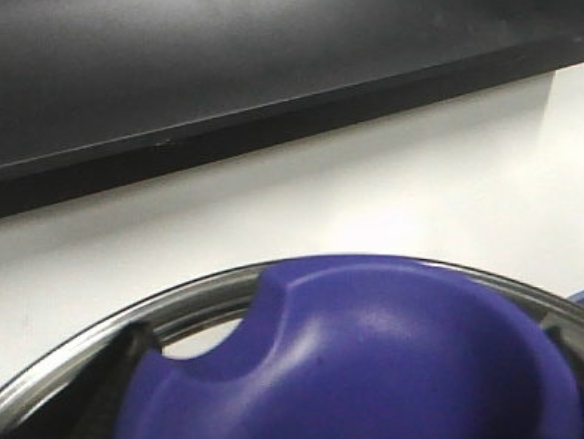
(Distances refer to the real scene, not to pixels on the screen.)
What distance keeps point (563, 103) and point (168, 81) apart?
31.4 centimetres

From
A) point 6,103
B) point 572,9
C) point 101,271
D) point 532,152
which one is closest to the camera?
point 6,103

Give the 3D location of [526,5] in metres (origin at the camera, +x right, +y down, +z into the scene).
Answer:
(0.139, -0.126, 0.419)

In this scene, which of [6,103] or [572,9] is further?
[572,9]

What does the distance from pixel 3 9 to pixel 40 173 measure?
7.4 centimetres

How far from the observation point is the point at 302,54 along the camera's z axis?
0.360 metres

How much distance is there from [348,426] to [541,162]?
0.467 metres

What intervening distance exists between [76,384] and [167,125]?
239 mm

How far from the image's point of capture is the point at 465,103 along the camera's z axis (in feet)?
1.554

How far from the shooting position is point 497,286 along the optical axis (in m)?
0.202

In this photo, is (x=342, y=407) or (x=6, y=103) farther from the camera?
(x=6, y=103)

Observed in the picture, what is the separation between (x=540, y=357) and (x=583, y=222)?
1.672 ft

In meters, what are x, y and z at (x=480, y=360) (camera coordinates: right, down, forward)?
(0.024, 0.018, 0.094)

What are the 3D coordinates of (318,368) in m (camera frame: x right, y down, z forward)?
(0.003, 0.019, 0.095)

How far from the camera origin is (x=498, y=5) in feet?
1.356

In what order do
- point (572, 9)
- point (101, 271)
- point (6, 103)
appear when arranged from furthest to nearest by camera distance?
point (572, 9), point (101, 271), point (6, 103)

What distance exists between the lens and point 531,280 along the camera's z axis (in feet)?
1.795

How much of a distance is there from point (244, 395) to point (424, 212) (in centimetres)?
40.0

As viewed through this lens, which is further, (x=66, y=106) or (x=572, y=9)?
(x=572, y=9)

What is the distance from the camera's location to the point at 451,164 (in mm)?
479

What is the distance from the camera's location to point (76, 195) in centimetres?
30.6

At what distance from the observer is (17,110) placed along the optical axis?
0.992ft

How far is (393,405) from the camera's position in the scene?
0.094m
